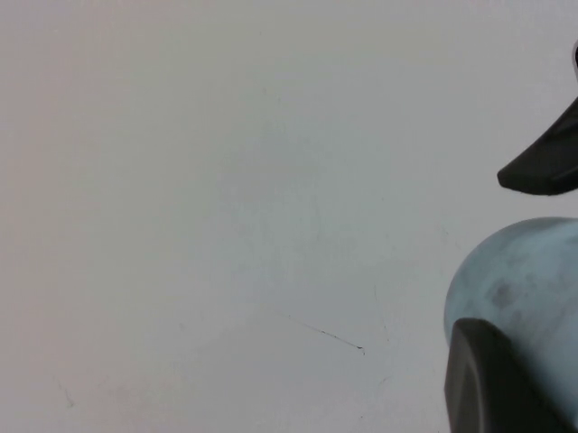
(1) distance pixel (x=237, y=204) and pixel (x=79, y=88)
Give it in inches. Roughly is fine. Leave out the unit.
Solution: 6
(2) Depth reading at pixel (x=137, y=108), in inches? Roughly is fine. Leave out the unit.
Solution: 16
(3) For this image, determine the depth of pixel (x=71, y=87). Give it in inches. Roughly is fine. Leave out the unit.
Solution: 16
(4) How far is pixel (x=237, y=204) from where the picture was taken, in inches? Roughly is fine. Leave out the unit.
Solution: 16
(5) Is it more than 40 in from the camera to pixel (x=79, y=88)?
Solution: no
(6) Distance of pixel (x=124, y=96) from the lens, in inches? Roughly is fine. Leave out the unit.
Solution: 16
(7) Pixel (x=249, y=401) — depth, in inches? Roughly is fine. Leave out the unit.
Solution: 16
